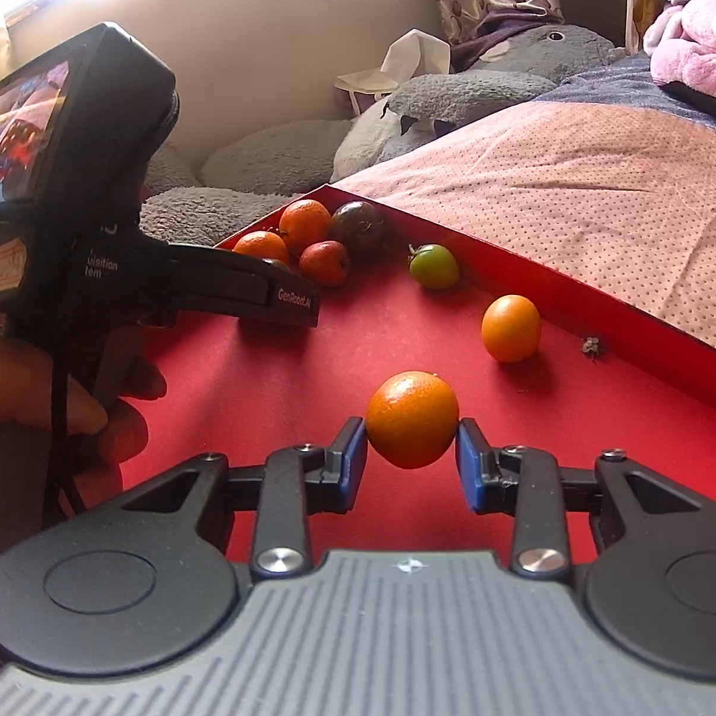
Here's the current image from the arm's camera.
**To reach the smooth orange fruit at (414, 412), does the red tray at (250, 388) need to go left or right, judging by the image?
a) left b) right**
b) right

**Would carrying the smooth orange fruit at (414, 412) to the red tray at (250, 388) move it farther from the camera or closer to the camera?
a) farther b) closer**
a) farther

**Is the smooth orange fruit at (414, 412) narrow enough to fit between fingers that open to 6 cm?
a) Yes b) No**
a) Yes

